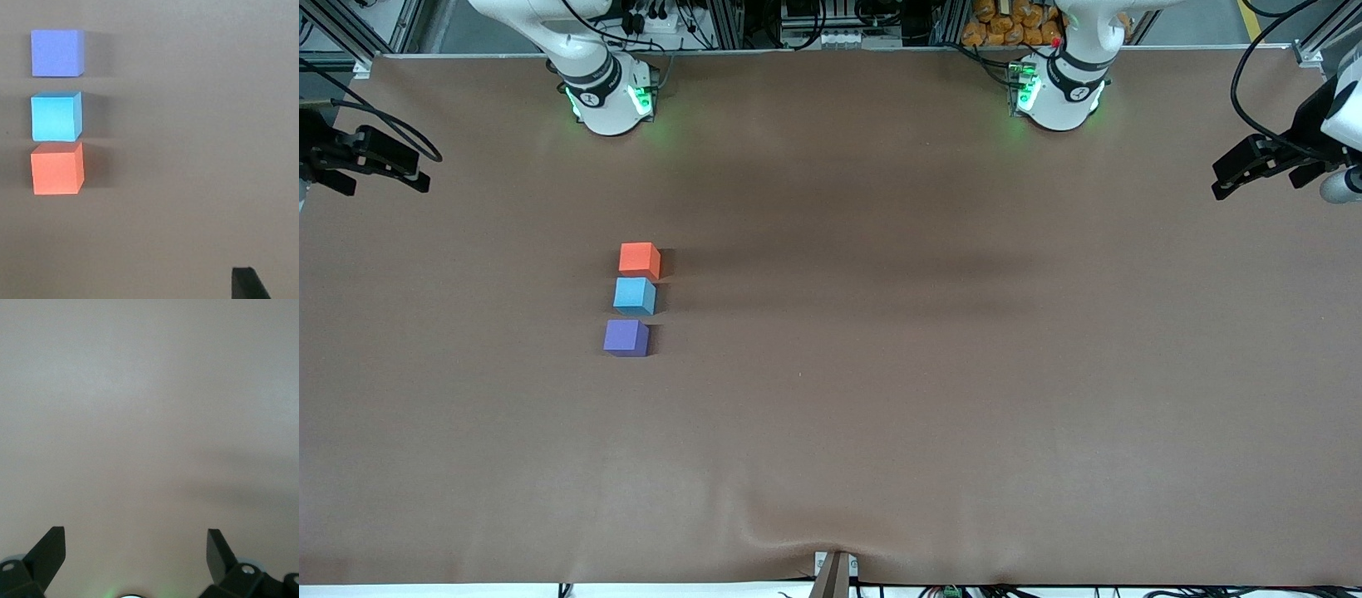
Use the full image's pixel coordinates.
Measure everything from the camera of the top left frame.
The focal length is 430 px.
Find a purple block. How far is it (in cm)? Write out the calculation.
Location: (57, 54)
Edge pixels: (31, 53), (84, 53)
Span in the image = 84 - 31 = 53 px
Real span: about 6.9 cm
Depth = focal length * real span / span in the image = 430 * 6.9 / 53 = 56.0 cm
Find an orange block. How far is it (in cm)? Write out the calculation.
Location: (57, 168)
Edge pixels: (31, 170), (84, 167)
Span in the image = sqrt((84 - 31)^2 + (170 - 167)^2) = 53 px
Real span: about 7.5 cm
Depth = focal length * real span / span in the image = 430 * 7.5 / 53 = 60.8 cm
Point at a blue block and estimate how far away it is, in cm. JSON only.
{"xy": [55, 116], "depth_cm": 57.7}
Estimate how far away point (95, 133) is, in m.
0.641
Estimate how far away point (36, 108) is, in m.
0.577
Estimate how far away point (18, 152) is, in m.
0.653
